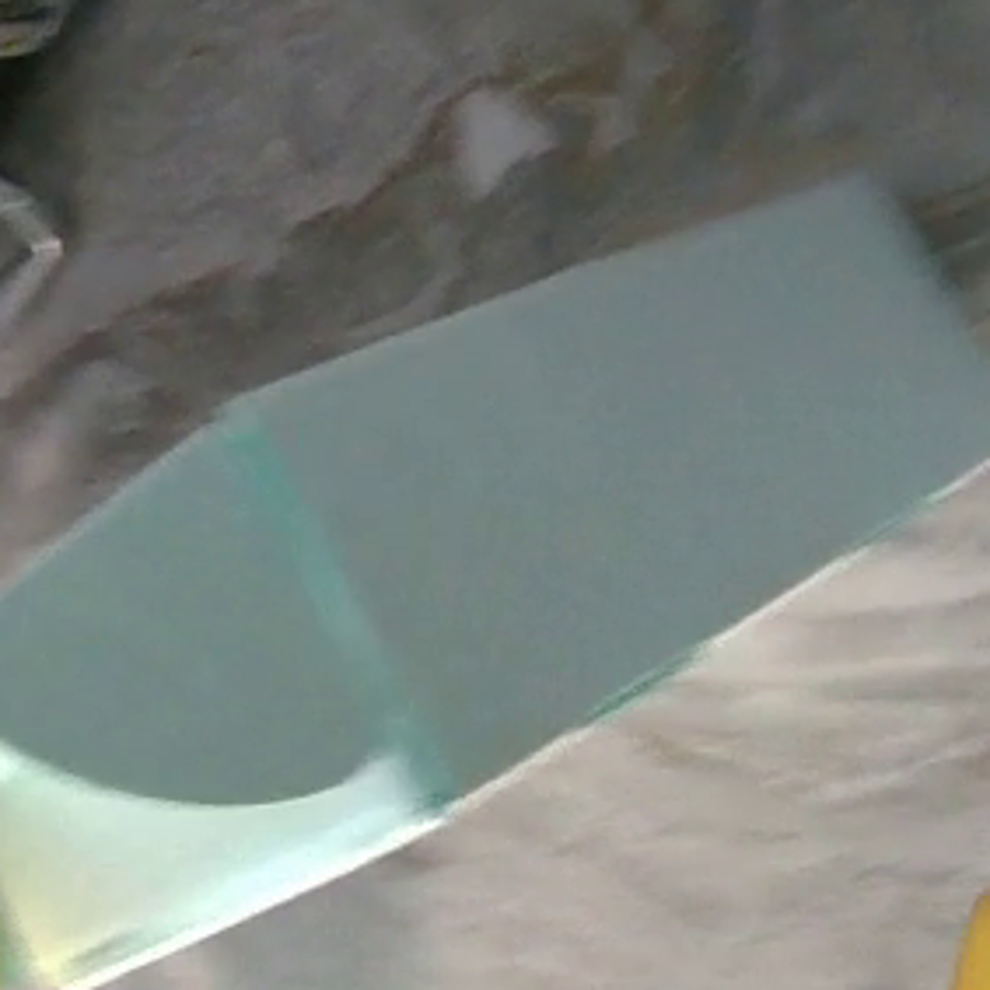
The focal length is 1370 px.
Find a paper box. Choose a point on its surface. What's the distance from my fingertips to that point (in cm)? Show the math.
Where the fingertips would meet: pixel (317, 966), depth ≈ 9.3 cm
Paper box: pixel (578, 484), depth ≈ 14.0 cm
Ahead = object depth - fingertip depth = 14.0 - 9.3 = 4.7 cm
Right of the fingertips ≈ 2.7 cm
Down from the fingertips ≈ -3.2 cm
Straight-line distance = sqrt(ahead^2 + right^2 + down^2) = sqrt(4.7^2 + 2.7^2 + (-3.2)^2) = 6.3 cm
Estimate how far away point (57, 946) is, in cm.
22.0
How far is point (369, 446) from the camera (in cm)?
13.1
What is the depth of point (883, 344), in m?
0.169
